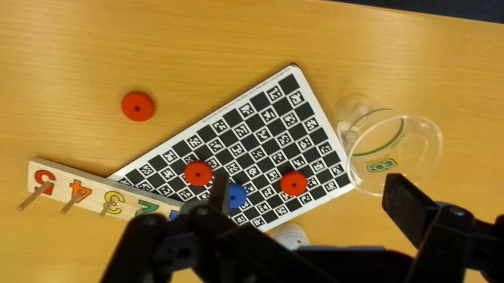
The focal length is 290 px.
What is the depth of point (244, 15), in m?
0.311
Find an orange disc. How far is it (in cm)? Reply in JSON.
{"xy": [138, 104], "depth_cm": 34.1}
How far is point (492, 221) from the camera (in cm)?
49.6
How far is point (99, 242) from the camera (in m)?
0.459
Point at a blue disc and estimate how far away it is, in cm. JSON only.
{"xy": [238, 193], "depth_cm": 39.9}
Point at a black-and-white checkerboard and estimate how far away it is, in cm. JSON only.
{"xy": [252, 137], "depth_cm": 37.3}
